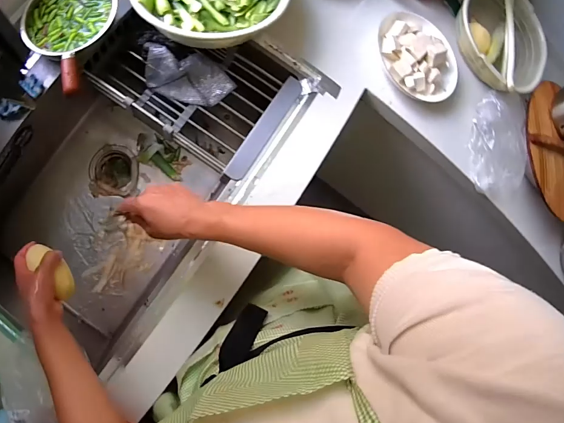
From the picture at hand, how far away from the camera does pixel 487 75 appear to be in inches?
27.52

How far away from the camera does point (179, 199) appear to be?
440mm

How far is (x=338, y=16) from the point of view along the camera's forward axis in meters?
0.633

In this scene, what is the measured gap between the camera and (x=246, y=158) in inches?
23.00

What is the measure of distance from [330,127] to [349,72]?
0.361 ft

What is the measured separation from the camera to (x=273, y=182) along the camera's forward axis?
59.5 cm

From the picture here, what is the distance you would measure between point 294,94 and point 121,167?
15.54 inches

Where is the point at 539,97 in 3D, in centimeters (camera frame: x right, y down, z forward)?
(57.0, -22.2, 63.7)

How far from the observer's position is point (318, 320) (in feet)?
1.475

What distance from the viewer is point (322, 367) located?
229mm

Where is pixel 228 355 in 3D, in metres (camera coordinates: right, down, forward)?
(-0.056, 0.162, 0.390)

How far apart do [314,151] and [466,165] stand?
1.085ft

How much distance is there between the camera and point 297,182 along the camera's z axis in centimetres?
60.6

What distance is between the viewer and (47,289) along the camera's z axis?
0.405 metres

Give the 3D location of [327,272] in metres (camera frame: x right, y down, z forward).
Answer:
(0.046, 0.060, 0.365)

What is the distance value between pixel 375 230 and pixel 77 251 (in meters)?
0.599
